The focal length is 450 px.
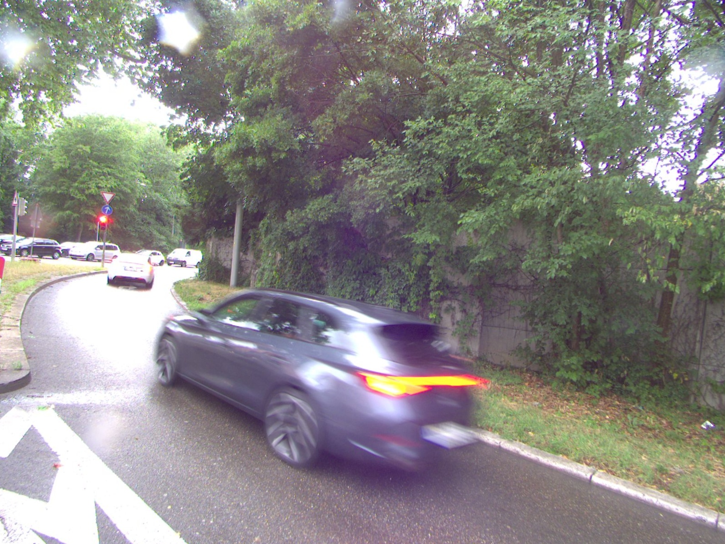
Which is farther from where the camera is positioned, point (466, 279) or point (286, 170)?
point (286, 170)

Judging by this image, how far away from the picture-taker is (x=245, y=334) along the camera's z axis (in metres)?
4.58

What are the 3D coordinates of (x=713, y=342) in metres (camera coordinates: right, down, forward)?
(5.79, 1.13, 7.39)

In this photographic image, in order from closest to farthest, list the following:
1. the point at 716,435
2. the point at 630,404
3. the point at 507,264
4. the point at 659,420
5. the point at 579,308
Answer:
1. the point at 716,435
2. the point at 659,420
3. the point at 630,404
4. the point at 579,308
5. the point at 507,264

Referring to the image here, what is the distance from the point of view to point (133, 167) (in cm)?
5802

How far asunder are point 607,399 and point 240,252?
18.3m

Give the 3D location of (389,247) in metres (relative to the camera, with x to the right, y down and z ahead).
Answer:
(0.58, -0.52, 9.84)

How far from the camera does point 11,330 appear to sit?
6.97 metres

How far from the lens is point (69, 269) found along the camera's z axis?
22520 mm

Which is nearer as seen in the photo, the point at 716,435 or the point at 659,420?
the point at 716,435

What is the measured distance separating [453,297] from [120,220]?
6175 centimetres

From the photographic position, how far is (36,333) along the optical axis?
7.56 meters

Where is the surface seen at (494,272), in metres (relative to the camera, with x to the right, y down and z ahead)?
(2.57, 0.01, 8.78)

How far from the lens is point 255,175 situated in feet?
33.2

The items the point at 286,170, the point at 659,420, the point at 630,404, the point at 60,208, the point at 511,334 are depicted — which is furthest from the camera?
the point at 60,208

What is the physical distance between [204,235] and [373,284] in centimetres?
1850

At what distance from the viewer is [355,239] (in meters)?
10.8

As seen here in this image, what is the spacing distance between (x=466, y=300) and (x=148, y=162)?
6493 centimetres

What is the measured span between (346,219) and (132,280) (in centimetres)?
1452

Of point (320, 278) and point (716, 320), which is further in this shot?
point (320, 278)

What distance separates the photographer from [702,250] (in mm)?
6104

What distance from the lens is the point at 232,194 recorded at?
2128 centimetres

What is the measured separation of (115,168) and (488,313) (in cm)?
5734
